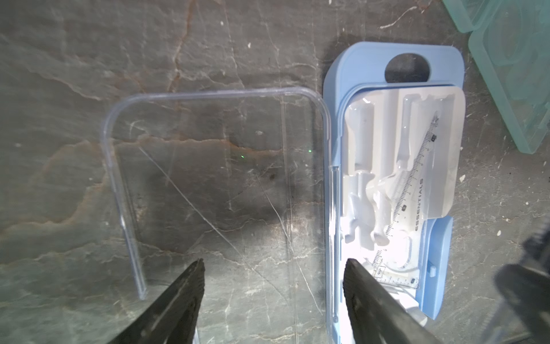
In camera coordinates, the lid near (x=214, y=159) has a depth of 9.9 centimetres.
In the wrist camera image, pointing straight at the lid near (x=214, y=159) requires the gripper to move up.
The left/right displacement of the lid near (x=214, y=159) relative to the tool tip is 3.1 centimetres left.
